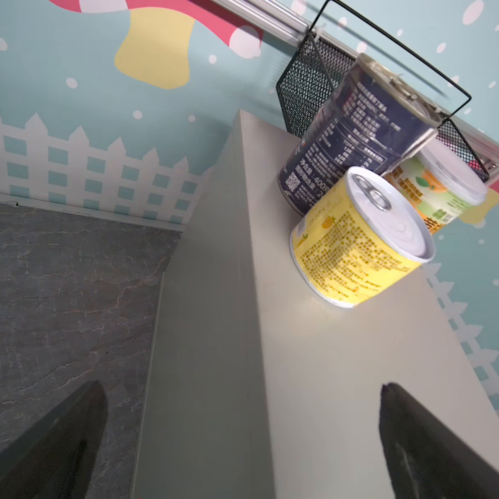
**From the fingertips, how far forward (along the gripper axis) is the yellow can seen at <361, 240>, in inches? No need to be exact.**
3 in.

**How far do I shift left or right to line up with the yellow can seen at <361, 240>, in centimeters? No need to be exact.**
7 cm right.

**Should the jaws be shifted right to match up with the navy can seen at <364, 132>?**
Yes.

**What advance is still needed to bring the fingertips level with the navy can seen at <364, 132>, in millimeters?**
141 mm.

